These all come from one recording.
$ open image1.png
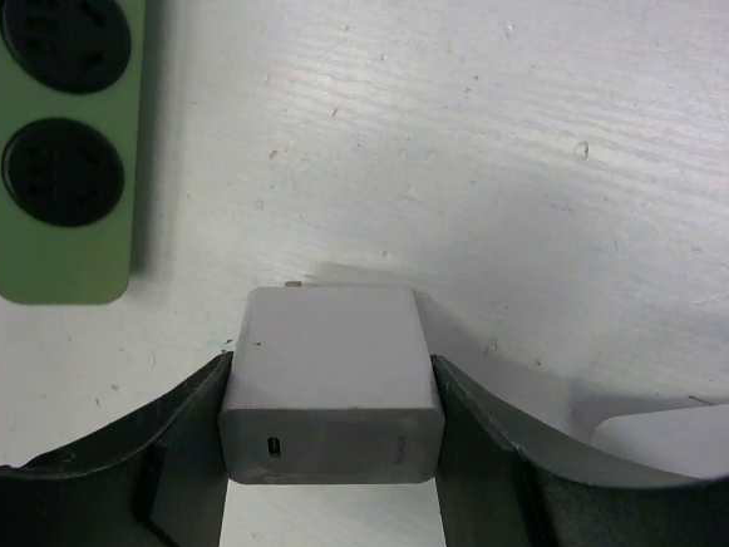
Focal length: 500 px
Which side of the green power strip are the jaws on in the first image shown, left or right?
right
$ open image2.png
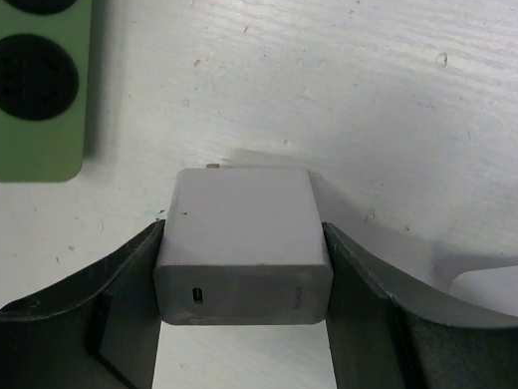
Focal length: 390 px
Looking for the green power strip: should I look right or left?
left
